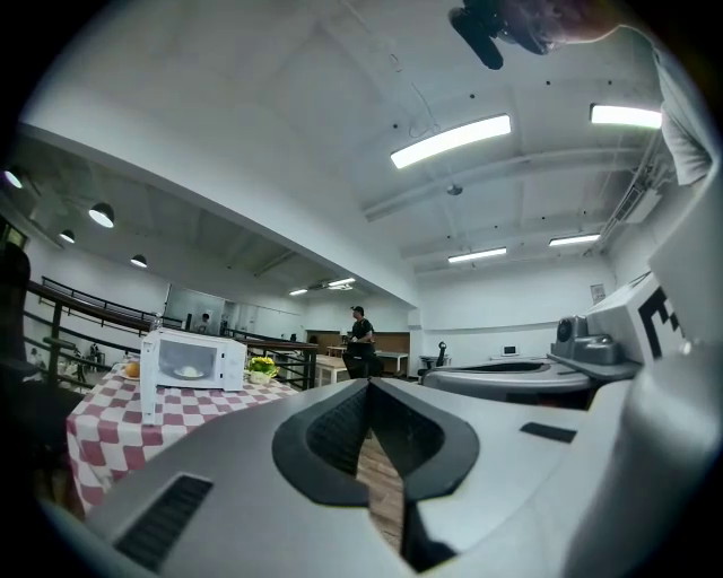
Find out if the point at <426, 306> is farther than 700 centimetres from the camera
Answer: no
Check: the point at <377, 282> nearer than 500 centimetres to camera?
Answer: yes
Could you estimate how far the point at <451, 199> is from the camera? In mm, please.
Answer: Approximately 2572 millimetres.
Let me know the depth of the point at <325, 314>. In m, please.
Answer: The depth is 6.372 metres.
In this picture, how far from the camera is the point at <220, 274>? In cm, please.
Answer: 472.9 centimetres, roughly.
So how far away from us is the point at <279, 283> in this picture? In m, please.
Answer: It's 6.042 metres away.
